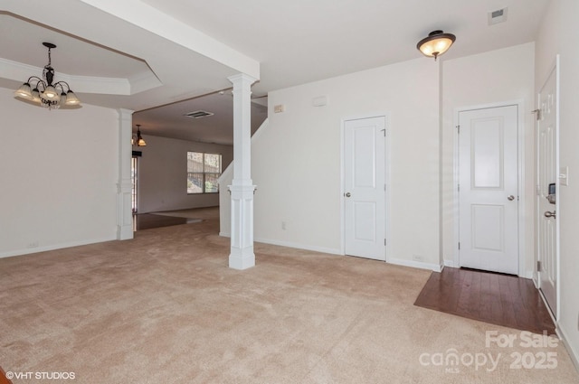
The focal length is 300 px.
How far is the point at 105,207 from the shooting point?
5871 millimetres

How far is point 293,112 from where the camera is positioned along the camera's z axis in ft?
16.9

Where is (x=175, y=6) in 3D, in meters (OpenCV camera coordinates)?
(-1.07, -1.74, 2.78)

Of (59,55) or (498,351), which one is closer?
(498,351)

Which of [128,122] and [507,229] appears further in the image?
[128,122]

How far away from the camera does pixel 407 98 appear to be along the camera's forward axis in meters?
4.04

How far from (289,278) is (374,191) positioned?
1823 mm

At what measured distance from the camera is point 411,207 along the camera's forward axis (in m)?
4.06

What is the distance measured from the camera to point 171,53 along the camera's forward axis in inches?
129

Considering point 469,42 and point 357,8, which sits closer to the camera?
point 357,8

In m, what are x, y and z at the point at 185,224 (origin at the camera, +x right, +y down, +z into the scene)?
(-2.77, 0.87, 7.93)

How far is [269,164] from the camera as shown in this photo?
5.48m

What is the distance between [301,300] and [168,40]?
2905mm

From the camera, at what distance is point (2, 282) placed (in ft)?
11.3

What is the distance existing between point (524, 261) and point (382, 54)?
3099 mm

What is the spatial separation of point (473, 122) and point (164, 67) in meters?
4.00

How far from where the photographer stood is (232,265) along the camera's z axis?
3.98m

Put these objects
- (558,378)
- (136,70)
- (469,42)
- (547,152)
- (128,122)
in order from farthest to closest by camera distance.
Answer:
(128,122) > (136,70) > (469,42) > (547,152) > (558,378)

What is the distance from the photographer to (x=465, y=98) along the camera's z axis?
3.89 metres

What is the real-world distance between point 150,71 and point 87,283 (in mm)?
3104

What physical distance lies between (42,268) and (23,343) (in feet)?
7.59

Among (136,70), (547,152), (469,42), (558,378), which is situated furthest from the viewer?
(136,70)

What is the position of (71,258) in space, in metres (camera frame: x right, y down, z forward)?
(-3.30, 1.01, 4.49)
